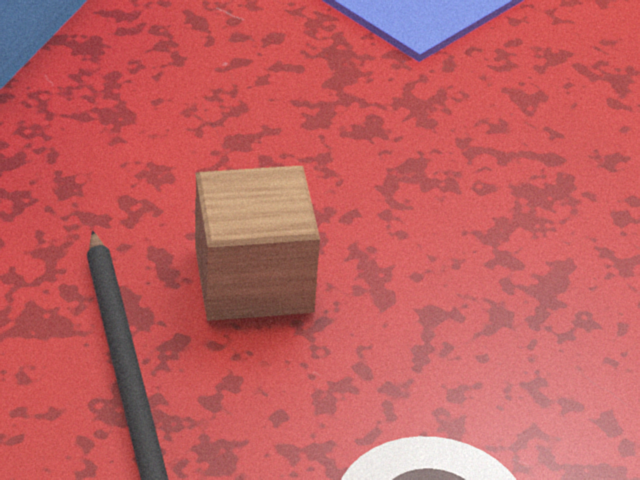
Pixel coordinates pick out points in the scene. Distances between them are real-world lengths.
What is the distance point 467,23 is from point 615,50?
0.059m

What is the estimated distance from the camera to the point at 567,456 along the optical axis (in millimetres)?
555

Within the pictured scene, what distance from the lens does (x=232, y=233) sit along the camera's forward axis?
56.7cm

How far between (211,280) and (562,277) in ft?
0.403

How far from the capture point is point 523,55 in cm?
70.2

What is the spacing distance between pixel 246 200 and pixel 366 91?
4.64 inches

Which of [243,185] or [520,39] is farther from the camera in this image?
[520,39]

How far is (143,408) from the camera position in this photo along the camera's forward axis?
1.802ft

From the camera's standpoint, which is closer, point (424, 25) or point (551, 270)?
point (551, 270)

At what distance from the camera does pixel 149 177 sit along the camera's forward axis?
0.638 m

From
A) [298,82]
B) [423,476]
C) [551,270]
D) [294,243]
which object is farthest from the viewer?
[298,82]

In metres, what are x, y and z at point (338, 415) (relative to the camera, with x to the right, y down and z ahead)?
(0.006, 0.055, 0.562)

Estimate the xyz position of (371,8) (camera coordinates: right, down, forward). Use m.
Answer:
(0.020, -0.091, 0.713)

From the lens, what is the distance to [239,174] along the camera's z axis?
58.8 centimetres

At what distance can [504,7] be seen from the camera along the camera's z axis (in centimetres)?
72.1

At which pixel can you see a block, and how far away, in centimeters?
(256, 242), 56.7 centimeters

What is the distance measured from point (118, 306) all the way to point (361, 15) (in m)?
0.187

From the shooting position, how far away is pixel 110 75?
2.229ft
